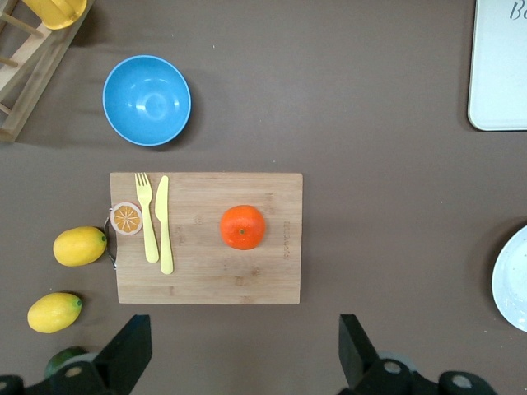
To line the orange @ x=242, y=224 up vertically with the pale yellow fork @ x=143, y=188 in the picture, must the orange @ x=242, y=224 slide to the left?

Yes

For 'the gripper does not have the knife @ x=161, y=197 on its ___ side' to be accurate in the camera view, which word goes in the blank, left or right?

Right

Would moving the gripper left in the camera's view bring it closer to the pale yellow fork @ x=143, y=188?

Yes

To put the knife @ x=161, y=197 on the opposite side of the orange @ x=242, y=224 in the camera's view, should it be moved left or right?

Right

